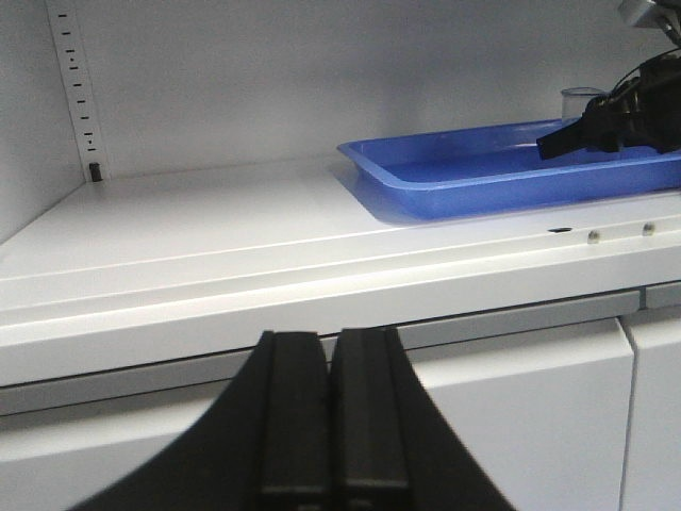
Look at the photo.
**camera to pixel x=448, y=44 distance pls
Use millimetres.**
Roughly 726 millimetres.

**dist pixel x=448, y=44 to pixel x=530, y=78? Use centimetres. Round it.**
Roughly 13 centimetres.

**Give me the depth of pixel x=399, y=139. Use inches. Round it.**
Roughly 24 inches.

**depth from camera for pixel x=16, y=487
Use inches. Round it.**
Roughly 12 inches.

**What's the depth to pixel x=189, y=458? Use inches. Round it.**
Roughly 3 inches.

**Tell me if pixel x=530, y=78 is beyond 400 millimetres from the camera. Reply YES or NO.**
YES.

